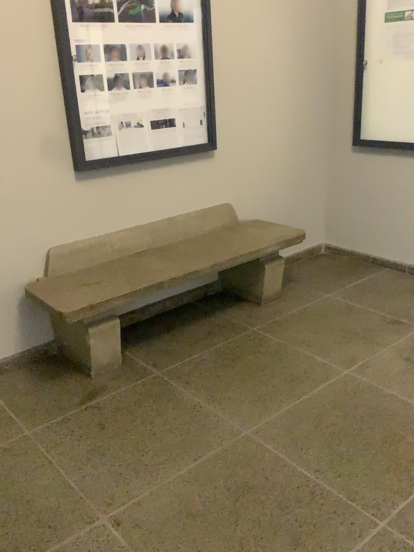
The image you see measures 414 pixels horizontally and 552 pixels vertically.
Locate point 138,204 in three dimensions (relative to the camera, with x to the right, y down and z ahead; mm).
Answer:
(-410, -434, 3291)

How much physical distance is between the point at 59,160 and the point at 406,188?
2331 mm

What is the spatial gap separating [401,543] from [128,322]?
2.04 m

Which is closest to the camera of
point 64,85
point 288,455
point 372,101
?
point 288,455

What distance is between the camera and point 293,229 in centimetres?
375

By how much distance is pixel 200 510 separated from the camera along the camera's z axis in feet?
6.38

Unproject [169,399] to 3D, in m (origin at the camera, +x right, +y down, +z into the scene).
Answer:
(-0.18, 0.59, 2.62)

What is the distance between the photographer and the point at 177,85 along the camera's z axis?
325 cm

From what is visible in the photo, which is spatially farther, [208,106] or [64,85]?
[208,106]

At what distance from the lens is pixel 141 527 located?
6.18ft

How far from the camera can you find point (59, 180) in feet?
9.62

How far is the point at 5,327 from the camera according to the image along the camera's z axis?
294 centimetres

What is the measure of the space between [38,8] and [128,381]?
1884 millimetres

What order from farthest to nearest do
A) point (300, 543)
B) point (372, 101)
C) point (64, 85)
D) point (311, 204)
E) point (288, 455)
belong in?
point (311, 204), point (372, 101), point (64, 85), point (288, 455), point (300, 543)

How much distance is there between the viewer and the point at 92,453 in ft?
7.45

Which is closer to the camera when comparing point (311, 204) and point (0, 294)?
point (0, 294)

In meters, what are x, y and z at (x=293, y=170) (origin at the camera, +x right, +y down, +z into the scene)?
(0.64, -0.79, 4.04)

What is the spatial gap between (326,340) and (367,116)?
1747 mm

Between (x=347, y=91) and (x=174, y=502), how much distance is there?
3092mm

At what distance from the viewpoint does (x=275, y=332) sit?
10.5 feet

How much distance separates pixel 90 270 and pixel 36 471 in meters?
1.16

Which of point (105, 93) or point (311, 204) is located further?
point (311, 204)

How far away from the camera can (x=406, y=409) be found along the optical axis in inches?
94.2
